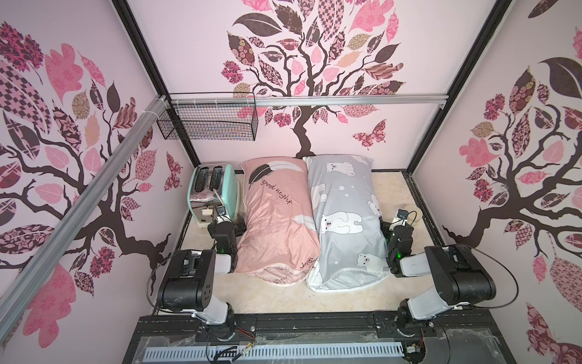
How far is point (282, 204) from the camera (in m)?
0.91
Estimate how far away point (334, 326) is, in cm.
76.5
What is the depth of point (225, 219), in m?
0.81
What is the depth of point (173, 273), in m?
0.48
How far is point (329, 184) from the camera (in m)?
0.95
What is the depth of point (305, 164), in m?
1.16
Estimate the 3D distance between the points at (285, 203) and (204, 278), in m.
0.49
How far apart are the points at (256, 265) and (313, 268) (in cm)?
21.7
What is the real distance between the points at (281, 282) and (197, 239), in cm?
43.1
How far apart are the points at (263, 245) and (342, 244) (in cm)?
29.7
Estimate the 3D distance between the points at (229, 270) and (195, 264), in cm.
17.4
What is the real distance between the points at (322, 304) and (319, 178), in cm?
51.8
